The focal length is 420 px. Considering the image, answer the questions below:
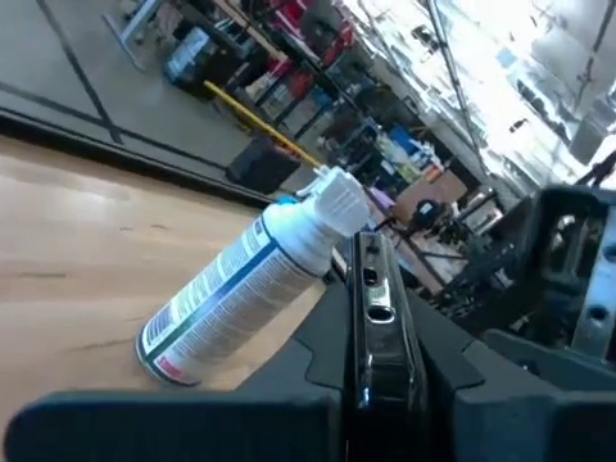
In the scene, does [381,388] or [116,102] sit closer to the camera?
[381,388]

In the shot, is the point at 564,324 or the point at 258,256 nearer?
the point at 564,324

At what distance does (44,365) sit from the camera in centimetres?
27.6

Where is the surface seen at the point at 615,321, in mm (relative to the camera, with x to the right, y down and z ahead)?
(93, 27, 120)

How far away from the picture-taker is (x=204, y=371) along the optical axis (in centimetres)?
34.1

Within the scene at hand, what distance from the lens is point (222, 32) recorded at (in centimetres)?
332.4

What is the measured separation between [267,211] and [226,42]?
3453mm

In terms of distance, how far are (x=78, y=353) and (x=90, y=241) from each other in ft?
0.397

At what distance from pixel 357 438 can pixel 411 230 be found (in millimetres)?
2146

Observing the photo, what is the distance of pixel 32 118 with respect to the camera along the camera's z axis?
1.361ft

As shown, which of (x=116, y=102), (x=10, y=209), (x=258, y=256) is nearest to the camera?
(x=258, y=256)

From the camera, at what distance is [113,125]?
2.274 meters

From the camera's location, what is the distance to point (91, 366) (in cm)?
30.0

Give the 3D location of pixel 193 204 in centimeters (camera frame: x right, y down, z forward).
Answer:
(-15.8, -3.6, 58.3)

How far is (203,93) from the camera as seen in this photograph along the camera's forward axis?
3575 mm

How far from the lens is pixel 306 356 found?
6.8 centimetres

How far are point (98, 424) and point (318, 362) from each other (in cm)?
3.6

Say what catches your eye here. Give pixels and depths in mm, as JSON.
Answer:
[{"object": "thin black slab", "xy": [371, 326], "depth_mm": 80}, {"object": "spray can", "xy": [234, 298], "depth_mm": 303}]
